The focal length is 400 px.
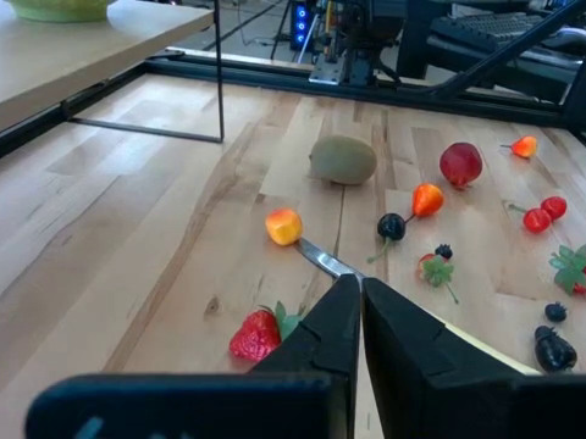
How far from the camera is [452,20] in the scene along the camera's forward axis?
2.646 ft

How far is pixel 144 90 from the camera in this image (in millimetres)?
630

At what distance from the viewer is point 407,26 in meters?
0.800

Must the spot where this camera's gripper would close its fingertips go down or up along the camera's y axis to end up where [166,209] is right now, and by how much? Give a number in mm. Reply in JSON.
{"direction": "up", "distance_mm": 30}

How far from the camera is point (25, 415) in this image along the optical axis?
0.717 feet

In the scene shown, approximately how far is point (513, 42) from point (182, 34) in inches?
21.67

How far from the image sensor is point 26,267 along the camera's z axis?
30.7 cm

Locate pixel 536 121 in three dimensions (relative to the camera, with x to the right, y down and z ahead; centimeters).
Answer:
(41.1, -16.6, 63.3)

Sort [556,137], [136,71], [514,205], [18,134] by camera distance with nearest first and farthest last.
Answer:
[514,205] → [18,134] → [556,137] → [136,71]

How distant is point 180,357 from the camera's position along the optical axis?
0.819 ft

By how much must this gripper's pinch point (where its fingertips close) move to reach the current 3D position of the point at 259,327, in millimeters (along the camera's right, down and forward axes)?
(-39, 46, 134)

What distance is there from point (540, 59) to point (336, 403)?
2.936 feet

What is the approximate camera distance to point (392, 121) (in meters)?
0.602

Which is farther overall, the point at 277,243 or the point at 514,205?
the point at 514,205

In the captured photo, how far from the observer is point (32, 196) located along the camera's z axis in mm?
382

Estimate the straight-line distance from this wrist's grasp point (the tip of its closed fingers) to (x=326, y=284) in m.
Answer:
0.201

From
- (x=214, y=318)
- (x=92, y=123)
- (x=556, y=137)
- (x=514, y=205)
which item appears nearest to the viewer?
(x=214, y=318)

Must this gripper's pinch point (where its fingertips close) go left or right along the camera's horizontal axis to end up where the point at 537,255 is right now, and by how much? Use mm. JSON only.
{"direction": "right", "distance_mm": 210}

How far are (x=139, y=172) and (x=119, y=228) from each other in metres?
0.098

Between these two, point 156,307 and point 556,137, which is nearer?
point 156,307

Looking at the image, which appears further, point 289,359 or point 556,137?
point 556,137

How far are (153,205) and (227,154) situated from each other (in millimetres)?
125

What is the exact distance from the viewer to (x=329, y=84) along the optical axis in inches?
25.86

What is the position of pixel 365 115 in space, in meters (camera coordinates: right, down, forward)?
(0.114, -0.163, 0.613)

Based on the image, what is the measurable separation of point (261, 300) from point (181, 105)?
0.399m

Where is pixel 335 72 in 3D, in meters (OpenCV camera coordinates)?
(0.074, -0.253, 0.679)

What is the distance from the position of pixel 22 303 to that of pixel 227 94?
45.3 centimetres
